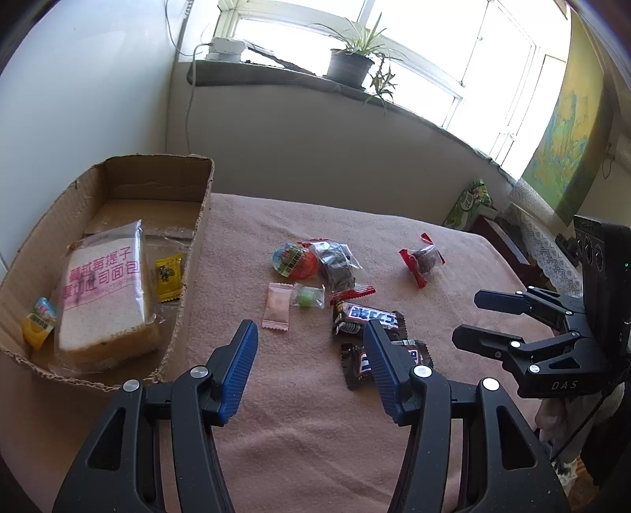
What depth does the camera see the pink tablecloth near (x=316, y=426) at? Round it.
5 inches.
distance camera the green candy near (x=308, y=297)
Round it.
8 inches.
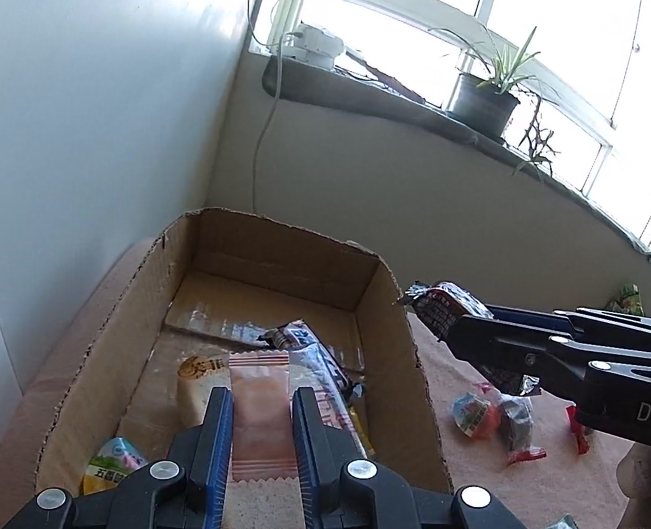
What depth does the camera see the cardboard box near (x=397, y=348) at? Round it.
10 inches.
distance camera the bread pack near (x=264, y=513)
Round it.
5 inches.
